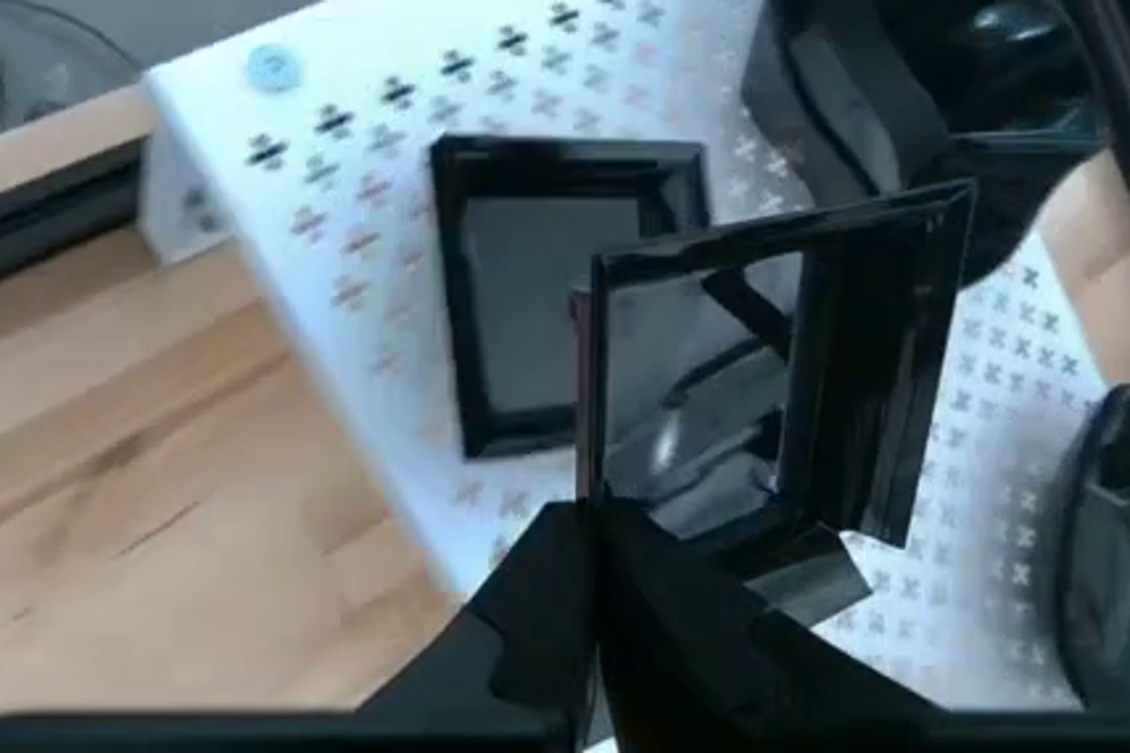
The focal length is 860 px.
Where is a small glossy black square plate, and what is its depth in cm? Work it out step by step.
Pixel: (764, 323)
Edges: (776, 217), (776, 569)
Apparent size = 569 - 217 = 352 px
Physical size ≈ 5.1 cm
Distance from the camera = focal length × physical size / apparent size = 860 × 5.1 / 352 = 12.5 cm
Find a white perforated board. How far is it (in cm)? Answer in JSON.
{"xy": [566, 33], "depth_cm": 20.0}
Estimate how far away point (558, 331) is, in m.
0.178
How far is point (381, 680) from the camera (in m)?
0.309
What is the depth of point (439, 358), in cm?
18.2
